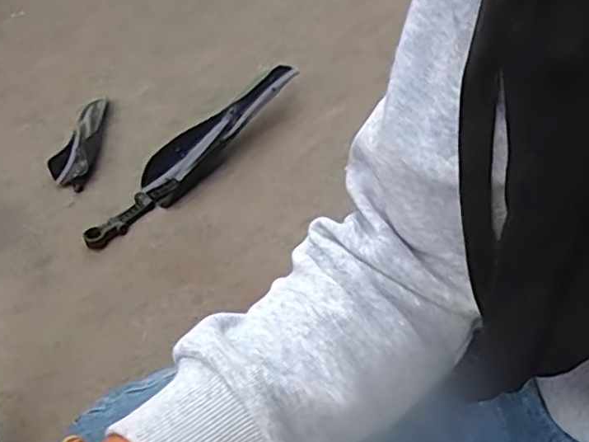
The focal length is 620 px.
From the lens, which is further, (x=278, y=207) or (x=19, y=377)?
(x=278, y=207)

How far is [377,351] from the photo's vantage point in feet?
1.024

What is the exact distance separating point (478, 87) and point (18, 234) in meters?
1.015

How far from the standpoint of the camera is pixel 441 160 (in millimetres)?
296

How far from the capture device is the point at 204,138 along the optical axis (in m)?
1.139

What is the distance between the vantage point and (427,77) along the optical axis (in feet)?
0.993

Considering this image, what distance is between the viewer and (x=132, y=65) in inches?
54.69

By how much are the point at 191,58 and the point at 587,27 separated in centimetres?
128.3

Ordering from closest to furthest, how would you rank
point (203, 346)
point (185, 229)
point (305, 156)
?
point (203, 346)
point (185, 229)
point (305, 156)

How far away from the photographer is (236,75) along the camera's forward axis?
133.9 cm

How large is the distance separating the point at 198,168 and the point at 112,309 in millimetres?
311

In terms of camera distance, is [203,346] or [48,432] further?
[48,432]

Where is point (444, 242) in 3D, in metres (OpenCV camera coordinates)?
(0.075, 0.012, 0.311)

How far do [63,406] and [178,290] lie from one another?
237 millimetres

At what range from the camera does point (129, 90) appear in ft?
4.307

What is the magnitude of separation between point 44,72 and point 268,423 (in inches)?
52.28

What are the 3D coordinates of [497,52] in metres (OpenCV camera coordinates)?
(0.056, -0.046, 0.178)

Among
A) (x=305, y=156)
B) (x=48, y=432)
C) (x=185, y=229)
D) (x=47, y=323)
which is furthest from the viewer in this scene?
(x=305, y=156)

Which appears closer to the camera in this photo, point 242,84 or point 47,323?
point 47,323

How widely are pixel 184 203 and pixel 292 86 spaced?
0.341 metres

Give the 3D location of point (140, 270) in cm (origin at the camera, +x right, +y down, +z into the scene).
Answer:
(-24.6, 8.0, 97.2)

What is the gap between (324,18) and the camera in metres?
1.522

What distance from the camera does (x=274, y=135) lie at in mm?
1171
